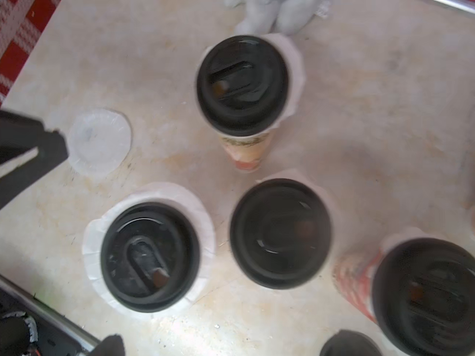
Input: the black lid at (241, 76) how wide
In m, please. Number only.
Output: 0.083
